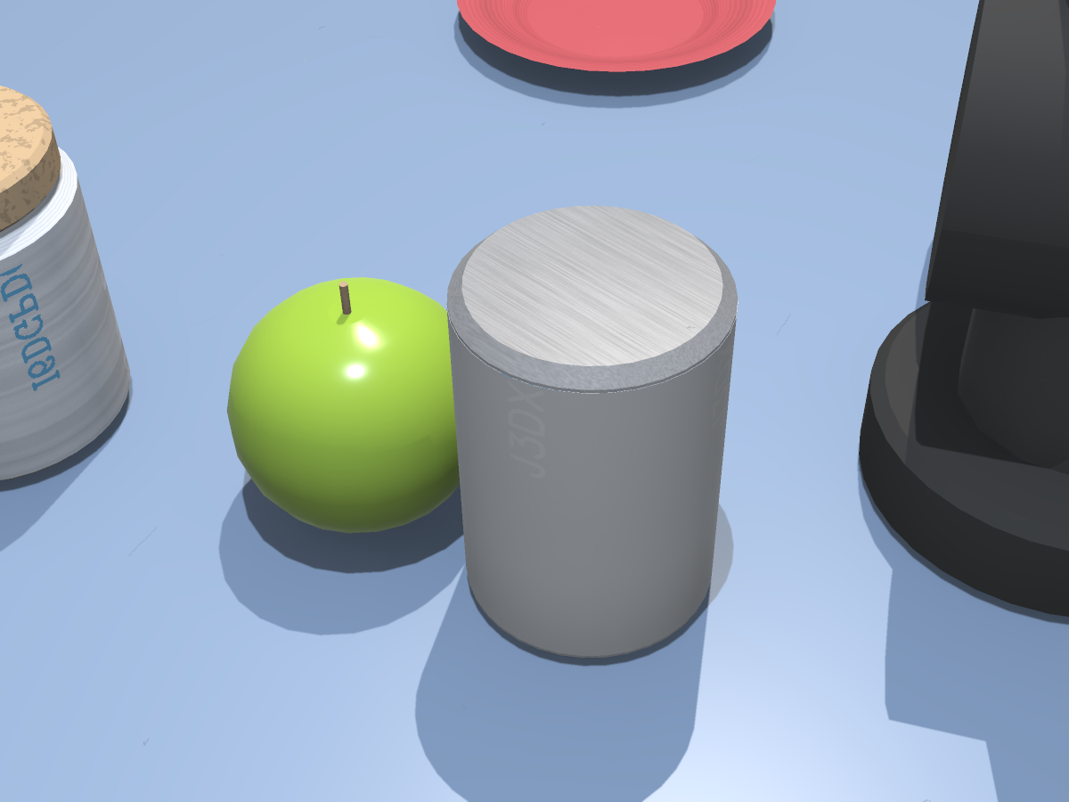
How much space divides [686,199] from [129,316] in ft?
0.73

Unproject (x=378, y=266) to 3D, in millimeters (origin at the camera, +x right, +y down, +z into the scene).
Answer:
(-60, -51, 559)

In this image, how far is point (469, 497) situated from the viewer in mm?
401

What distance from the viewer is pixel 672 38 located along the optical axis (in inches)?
26.63

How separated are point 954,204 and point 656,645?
150 mm

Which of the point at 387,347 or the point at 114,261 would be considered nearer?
the point at 387,347

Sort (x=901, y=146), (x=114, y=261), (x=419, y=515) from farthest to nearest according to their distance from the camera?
(x=901, y=146) > (x=114, y=261) > (x=419, y=515)

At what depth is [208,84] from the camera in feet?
2.17

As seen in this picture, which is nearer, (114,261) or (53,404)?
(53,404)

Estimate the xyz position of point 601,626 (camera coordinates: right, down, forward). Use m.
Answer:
(0.019, 0.063, 0.406)

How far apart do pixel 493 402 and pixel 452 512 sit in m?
0.11

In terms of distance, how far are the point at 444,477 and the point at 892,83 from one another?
33.3cm

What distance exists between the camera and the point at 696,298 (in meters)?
0.36

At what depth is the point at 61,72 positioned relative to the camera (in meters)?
0.67

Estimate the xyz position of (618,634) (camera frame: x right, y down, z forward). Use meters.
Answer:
(0.023, 0.065, 0.409)

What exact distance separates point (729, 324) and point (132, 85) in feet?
1.30

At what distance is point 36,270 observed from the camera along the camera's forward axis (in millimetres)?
433

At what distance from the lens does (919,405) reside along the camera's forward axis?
445 mm

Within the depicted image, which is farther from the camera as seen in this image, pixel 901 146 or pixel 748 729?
pixel 901 146

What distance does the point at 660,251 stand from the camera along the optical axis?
1.244 ft

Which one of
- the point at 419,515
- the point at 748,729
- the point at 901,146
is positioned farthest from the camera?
the point at 901,146

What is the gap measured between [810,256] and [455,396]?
22.2 cm

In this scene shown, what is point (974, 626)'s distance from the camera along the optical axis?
42.6cm
